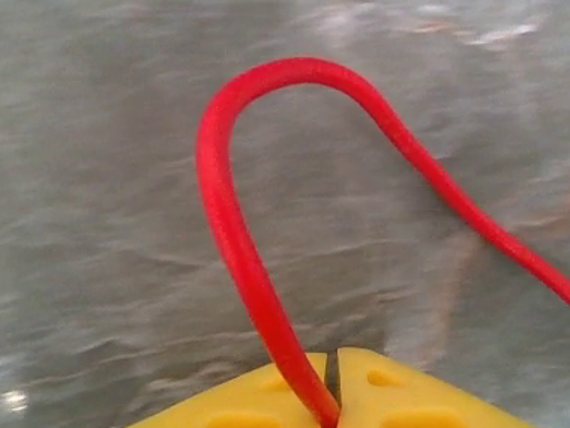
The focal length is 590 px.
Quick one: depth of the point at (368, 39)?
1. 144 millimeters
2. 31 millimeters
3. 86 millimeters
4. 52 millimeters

3.

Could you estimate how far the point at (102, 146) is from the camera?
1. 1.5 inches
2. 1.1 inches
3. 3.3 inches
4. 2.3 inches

3.

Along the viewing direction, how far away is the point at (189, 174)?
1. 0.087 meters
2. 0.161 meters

1.

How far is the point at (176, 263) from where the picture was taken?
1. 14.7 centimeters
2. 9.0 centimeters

2.

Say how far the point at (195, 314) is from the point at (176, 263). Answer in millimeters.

9 millimeters.

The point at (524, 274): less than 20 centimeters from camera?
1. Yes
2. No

1.

